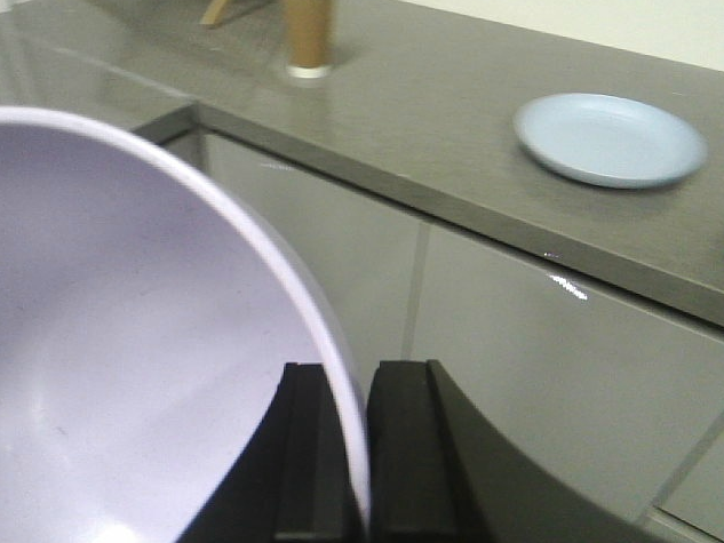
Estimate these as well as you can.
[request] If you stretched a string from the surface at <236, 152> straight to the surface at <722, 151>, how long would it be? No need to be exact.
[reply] 69 cm
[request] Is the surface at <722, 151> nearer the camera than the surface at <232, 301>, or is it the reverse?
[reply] the surface at <232, 301>
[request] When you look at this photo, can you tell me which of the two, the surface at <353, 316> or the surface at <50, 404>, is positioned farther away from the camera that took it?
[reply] the surface at <353, 316>
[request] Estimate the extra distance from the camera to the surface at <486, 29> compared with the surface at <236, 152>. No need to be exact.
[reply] 23 cm
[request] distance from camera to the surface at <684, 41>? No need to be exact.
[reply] 101 cm
